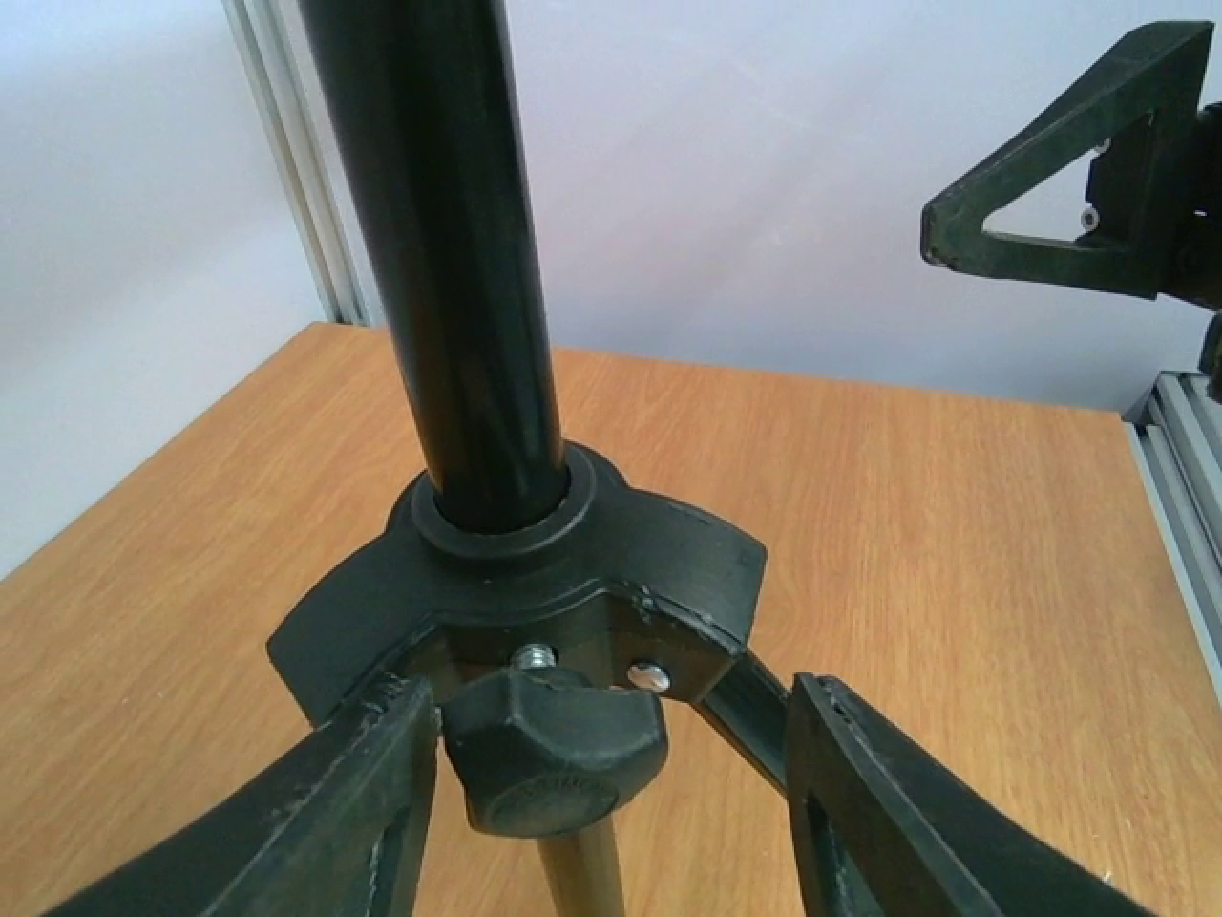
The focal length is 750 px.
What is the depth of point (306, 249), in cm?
71.1
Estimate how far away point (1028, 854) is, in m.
0.059
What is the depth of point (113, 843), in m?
0.344
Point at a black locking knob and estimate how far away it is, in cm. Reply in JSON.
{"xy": [554, 755], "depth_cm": 8.1}
